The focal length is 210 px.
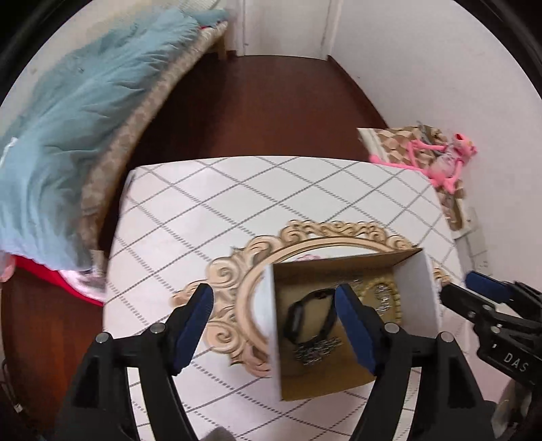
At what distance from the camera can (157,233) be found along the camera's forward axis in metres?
0.25

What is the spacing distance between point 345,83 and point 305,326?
1.89m

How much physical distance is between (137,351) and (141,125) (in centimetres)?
56.0

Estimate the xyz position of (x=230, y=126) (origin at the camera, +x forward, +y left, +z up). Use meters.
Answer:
(1.000, 0.227, 0.557)

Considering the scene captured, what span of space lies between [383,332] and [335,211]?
0.748 feet

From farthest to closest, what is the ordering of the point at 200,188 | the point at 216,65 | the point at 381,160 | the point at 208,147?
the point at 216,65, the point at 208,147, the point at 381,160, the point at 200,188

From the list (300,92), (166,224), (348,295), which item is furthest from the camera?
(300,92)

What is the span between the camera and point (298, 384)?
162mm

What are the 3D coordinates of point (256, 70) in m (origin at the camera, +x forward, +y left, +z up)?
(1.374, 0.138, 1.351)

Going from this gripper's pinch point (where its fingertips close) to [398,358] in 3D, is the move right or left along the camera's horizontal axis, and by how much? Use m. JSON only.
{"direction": "right", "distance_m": 0.045}

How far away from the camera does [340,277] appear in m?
0.23

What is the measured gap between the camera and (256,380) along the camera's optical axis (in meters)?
0.19

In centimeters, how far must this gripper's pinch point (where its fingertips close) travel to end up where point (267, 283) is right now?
3.6

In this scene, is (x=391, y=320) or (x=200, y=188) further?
(x=200, y=188)

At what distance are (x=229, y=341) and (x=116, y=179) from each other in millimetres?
416

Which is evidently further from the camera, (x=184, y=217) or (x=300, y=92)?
(x=300, y=92)

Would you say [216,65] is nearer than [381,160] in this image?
No

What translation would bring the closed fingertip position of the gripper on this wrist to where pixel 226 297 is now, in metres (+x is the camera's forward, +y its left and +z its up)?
(0.095, 0.053, -0.042)

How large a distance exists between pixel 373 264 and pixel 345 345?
10.0 cm

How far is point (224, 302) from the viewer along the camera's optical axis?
0.22m

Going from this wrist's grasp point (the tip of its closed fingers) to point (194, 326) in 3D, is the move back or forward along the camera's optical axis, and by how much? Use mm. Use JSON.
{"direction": "back", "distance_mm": 49}

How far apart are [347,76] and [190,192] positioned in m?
1.80

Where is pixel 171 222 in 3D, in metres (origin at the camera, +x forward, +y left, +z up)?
(0.261, 0.139, 0.012)

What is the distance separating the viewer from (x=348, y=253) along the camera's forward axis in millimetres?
257

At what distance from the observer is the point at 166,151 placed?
0.90m

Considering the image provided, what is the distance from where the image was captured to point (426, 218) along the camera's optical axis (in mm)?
290

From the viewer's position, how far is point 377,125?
1098mm
